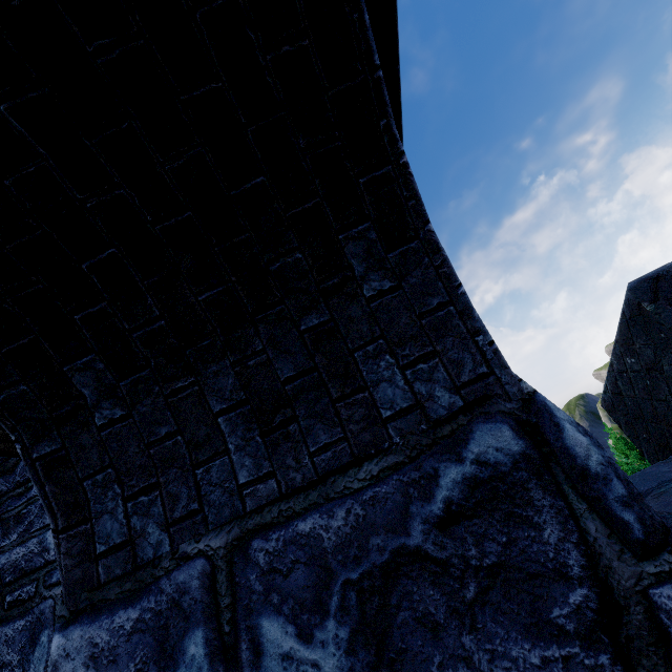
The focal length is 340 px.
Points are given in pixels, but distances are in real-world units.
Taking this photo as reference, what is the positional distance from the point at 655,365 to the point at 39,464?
353cm

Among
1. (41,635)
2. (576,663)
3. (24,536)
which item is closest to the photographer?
(576,663)

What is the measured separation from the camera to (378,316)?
152 cm

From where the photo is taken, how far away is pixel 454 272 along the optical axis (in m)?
1.53

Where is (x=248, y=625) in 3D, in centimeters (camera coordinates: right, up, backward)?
(-32, -106, -123)

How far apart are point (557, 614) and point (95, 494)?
185cm

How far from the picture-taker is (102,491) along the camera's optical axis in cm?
152

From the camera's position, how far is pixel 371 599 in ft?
3.87

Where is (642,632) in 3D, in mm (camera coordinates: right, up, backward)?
(914, -885, -1003)

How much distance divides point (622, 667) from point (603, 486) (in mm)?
493

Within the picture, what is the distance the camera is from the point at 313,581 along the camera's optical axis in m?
1.24

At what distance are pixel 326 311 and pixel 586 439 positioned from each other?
45.1 inches

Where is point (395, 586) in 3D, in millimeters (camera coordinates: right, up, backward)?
(208, -879, -1180)

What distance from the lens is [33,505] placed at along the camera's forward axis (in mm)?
3424

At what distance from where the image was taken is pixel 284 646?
3.86 ft

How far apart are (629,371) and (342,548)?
8.07 feet

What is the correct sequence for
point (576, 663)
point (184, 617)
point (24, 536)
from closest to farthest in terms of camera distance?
1. point (576, 663)
2. point (184, 617)
3. point (24, 536)

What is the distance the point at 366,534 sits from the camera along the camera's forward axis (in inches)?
49.8

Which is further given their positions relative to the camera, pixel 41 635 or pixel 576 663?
pixel 41 635

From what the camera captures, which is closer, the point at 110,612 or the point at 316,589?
the point at 316,589

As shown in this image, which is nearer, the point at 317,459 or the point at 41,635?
the point at 317,459

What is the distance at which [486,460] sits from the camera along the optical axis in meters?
1.28

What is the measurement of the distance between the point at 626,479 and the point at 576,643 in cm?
57
